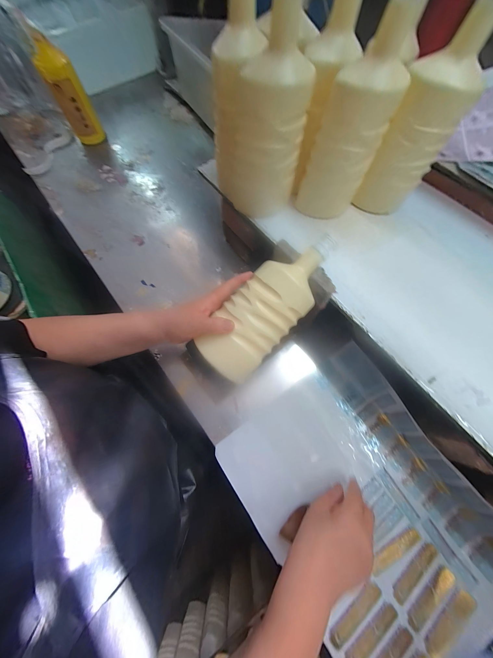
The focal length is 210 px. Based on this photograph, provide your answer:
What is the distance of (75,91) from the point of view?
516 millimetres

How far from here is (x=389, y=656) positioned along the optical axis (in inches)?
11.18

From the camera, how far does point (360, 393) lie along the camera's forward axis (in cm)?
40.4

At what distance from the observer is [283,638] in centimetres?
22.9

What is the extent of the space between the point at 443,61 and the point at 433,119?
0.172 feet

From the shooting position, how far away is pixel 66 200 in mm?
541

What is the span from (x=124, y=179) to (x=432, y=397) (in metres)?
0.81

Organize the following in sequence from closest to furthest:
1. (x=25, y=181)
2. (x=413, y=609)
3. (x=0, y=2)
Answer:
1. (x=413, y=609)
2. (x=0, y=2)
3. (x=25, y=181)

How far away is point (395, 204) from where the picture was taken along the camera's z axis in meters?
0.40

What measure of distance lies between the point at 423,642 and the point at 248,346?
1.509ft

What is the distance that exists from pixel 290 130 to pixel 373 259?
0.781ft

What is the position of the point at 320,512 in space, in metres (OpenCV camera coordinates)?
(0.099, 0.245, 0.286)

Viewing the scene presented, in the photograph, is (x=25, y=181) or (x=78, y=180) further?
(x=25, y=181)

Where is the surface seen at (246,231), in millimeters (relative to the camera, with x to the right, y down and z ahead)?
(1, -194, 427)

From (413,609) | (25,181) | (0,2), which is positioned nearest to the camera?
(413,609)

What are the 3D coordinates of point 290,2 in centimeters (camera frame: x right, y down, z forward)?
(4.6, -33.6, 22.0)

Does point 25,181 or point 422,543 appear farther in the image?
point 25,181

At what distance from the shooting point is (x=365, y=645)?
28.8cm

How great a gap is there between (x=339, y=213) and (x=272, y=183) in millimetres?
144

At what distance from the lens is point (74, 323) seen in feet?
1.05

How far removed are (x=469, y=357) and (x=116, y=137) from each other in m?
1.00

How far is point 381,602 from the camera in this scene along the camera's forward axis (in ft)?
0.99

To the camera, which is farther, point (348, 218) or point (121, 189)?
point (121, 189)
